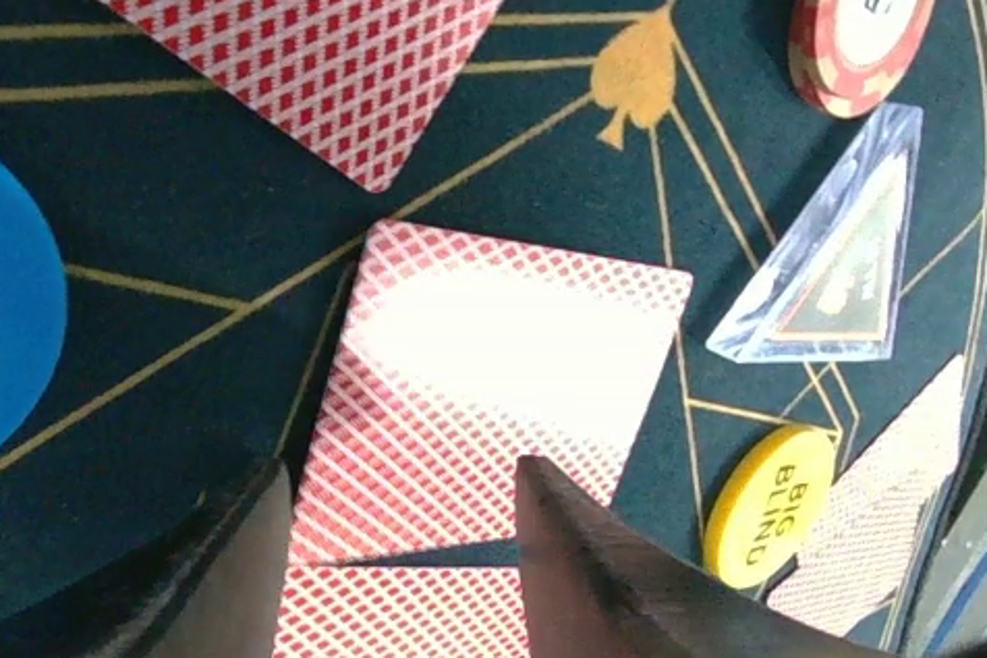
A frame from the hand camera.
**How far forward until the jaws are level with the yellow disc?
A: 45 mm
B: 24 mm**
A

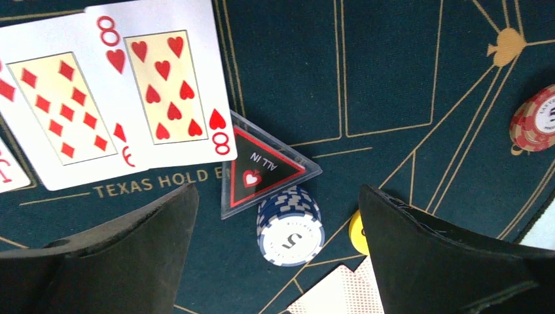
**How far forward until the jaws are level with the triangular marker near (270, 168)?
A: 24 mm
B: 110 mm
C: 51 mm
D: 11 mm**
A

